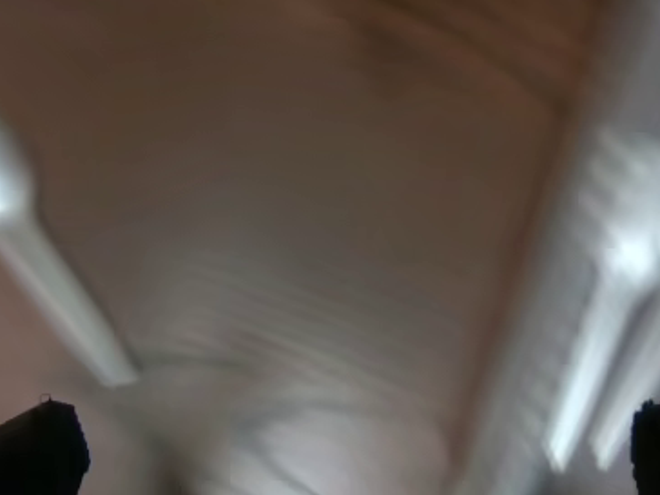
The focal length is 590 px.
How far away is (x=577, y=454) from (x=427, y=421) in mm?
89

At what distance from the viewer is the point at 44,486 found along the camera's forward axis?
88 mm

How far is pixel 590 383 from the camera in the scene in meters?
0.33

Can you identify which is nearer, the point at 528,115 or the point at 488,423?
the point at 528,115

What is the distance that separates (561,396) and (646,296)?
72mm

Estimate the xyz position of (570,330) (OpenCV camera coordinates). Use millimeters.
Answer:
(132, 46, 320)

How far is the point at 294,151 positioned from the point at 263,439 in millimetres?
161

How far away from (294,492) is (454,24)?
270 millimetres

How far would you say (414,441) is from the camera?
334 millimetres

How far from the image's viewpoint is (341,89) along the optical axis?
0.30m

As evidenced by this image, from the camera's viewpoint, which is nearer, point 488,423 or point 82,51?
point 82,51

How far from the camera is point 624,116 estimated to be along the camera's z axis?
298 millimetres

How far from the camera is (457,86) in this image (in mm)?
298

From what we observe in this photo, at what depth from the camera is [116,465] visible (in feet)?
1.11

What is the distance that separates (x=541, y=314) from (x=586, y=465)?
95 millimetres

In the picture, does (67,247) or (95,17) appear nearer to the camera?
(95,17)

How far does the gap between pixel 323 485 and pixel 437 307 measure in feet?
0.40

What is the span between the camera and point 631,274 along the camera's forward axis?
314 millimetres

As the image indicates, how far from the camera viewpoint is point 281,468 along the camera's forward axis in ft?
1.11

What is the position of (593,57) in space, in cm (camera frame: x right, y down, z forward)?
(13.6, -9.8, 29.4)

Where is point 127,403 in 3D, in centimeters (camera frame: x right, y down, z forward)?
(-11.1, 8.6, 33.2)
